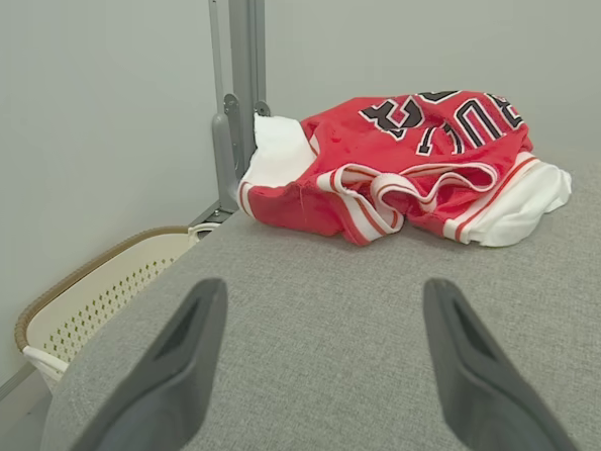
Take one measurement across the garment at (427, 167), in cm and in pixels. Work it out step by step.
Actual size ≈ 22.1 cm
Opposite edges: (251, 166), (559, 169)
Size in pixels = √((559 - 251)² + (169 - 166)²) = 308 px
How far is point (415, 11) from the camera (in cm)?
79.4
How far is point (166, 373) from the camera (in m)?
0.08
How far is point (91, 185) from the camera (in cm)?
64.8
